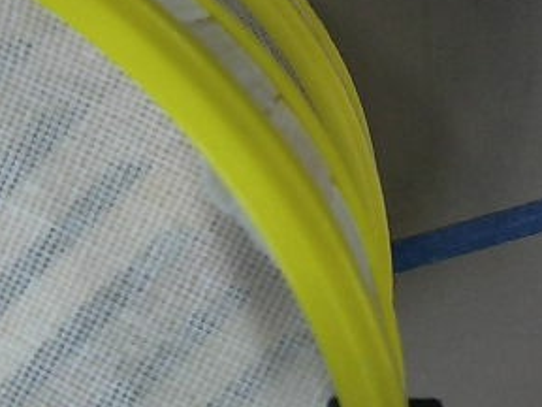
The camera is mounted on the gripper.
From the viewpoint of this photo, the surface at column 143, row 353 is 159 millimeters away.
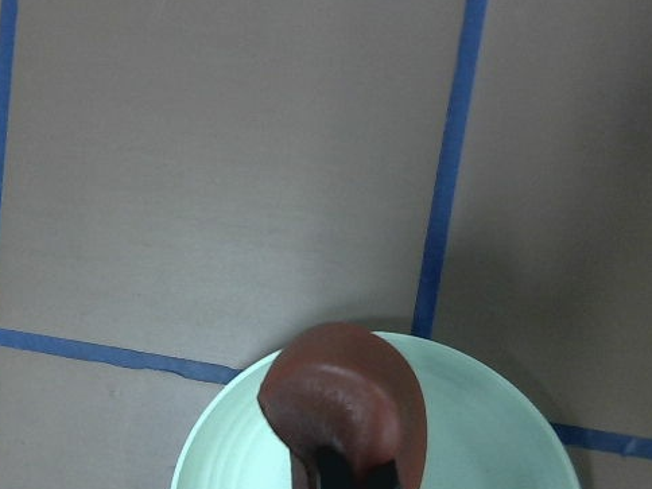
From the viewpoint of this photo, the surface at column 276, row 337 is 324 millimeters away.
